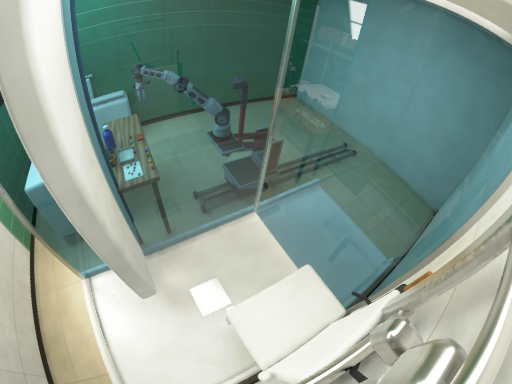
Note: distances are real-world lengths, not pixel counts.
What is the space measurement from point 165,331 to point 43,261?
1582 millimetres

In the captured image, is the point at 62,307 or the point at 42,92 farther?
the point at 62,307

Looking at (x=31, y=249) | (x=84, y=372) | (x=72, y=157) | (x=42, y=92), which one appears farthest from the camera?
(x=31, y=249)

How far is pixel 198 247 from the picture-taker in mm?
1928

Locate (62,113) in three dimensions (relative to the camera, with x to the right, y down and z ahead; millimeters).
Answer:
(-589, -239, 478)

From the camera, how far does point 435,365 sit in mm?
116

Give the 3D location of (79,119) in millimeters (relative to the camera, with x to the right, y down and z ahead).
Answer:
(-724, -297, 693)

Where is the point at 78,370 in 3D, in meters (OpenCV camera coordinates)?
(-1.440, 1.448, 0.998)

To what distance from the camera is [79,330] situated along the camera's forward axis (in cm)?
123.9

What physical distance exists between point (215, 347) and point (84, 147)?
5.006 feet

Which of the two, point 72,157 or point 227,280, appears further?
point 227,280

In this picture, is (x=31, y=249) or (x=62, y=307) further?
(x=31, y=249)

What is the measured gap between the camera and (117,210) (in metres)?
1.129

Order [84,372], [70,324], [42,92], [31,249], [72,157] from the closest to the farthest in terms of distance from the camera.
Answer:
1. [42,92]
2. [72,157]
3. [84,372]
4. [70,324]
5. [31,249]

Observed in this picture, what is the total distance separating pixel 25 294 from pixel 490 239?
282.4 cm

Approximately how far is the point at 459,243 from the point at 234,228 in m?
1.808

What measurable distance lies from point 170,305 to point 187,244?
1.908 feet

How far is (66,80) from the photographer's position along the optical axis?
53.6 centimetres

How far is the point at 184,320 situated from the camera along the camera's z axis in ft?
4.831

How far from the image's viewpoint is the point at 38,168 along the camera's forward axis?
44.9 centimetres

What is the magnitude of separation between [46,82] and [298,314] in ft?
4.526

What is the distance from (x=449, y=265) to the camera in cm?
36.0

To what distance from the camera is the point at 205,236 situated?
201.6cm
